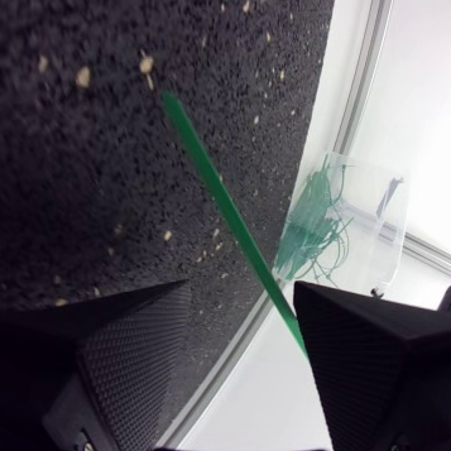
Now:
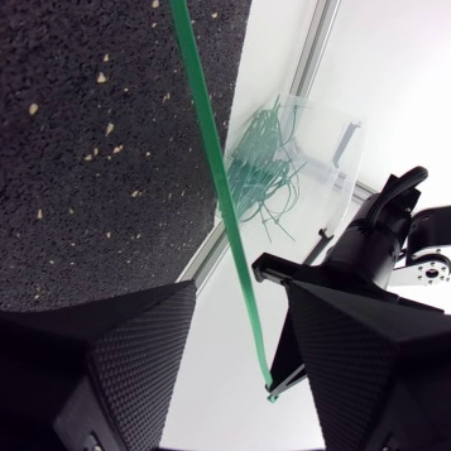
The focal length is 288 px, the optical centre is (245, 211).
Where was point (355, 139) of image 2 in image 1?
[399, 194]
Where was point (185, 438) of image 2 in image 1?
out of view
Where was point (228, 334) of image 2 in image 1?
[277, 378]
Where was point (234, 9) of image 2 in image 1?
[306, 100]
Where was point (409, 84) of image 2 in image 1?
[444, 134]
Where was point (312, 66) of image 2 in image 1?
[354, 122]
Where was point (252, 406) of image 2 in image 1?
[297, 443]
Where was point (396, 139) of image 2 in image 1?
[432, 188]
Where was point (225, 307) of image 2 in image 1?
[275, 353]
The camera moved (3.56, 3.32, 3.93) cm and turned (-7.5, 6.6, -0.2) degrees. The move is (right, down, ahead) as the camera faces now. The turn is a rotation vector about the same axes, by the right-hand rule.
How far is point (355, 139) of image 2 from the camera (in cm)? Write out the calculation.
In image 1: (399, 194)
Lens distortion: too large to triangulate
Estimated depth ≈ 42.1 cm
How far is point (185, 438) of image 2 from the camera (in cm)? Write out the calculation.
In image 1: out of view, so can't triangulate
Estimated depth ≈ 37.5 cm
